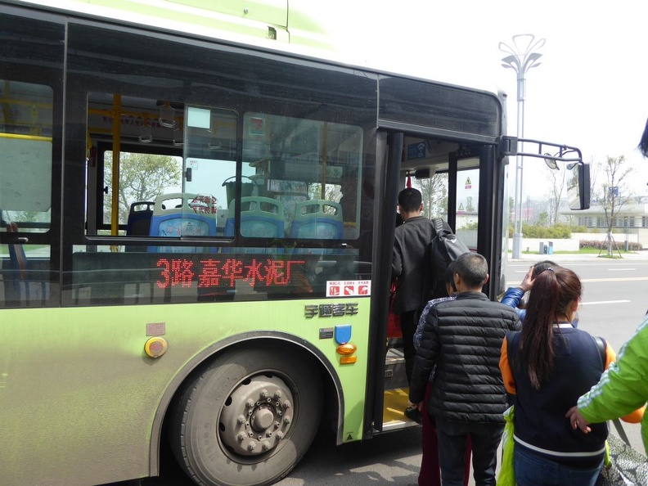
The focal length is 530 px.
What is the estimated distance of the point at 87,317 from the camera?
294 cm

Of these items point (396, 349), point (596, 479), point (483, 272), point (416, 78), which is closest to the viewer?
point (596, 479)

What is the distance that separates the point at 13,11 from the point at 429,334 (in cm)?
279

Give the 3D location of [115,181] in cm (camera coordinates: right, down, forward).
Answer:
(-145, -43, 370)

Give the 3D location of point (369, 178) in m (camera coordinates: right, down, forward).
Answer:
(0.32, -0.46, 3.77)

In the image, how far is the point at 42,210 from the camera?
2.88 meters

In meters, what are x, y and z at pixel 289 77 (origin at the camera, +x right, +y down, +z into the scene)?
(-0.23, -1.08, 3.47)

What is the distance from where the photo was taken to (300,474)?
3926 millimetres

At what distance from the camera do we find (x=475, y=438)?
9.82 ft

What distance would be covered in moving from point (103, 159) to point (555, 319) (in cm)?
401

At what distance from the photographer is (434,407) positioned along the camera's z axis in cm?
293

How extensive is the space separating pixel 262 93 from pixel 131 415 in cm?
211

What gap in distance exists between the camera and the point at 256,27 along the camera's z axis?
11.6 feet

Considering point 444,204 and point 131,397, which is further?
point 444,204

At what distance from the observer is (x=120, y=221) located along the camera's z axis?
384 cm

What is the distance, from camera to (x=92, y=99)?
3.05 meters

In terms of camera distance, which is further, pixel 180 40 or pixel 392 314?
pixel 392 314

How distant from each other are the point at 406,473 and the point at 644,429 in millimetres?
2522

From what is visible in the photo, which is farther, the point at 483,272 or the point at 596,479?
the point at 483,272

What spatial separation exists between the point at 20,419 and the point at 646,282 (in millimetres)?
20163

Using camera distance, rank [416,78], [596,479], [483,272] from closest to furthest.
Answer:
1. [596,479]
2. [483,272]
3. [416,78]

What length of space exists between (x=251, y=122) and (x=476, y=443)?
2.34 meters

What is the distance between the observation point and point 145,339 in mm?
3084
